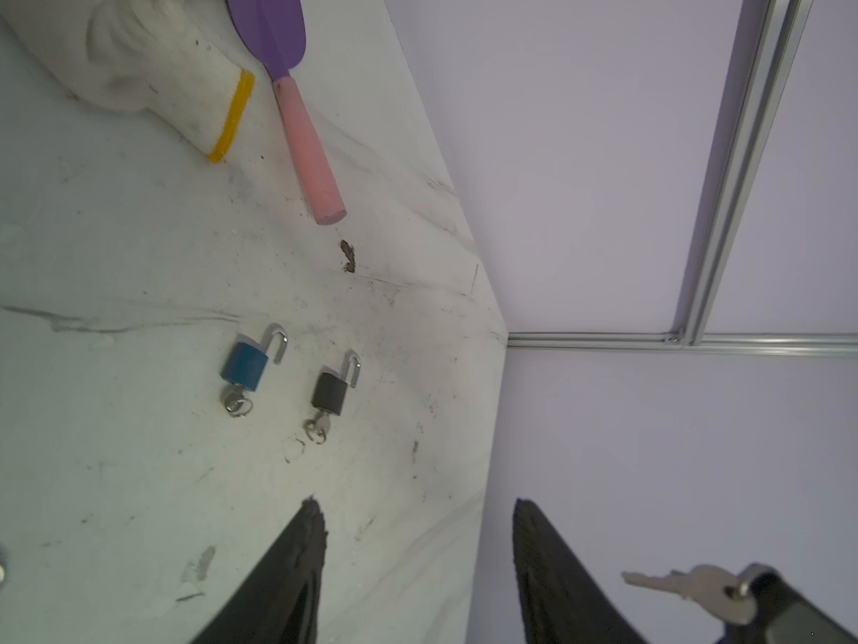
A lid slides in horizontally and hides the small silver key seen at x=690, y=583 only after hiding the black padlock seen at x=330, y=392. From which side of the image does it enter: right or left?

left

Does reaching the small silver key seen at x=690, y=583 with the camera take a longer move than reaching the black padlock seen at x=330, y=392?

no

Which of the small silver key seen at x=690, y=583 or the black padlock seen at x=330, y=392 could a straight wire from the camera reach using the shorter length?

the small silver key

With x increasing rightward in the image, would sorting the list [the blue padlock seen at x=247, y=364, the small silver key seen at x=690, y=583] by descending x leave it unchanged?

no

To keep clear of the black padlock seen at x=330, y=392, which way should the gripper head, left or right, from the camera's view?

right

Suppose a sheet of paper hides the photo's left half. Would most of the blue padlock seen at x=247, y=364 be hidden?

yes

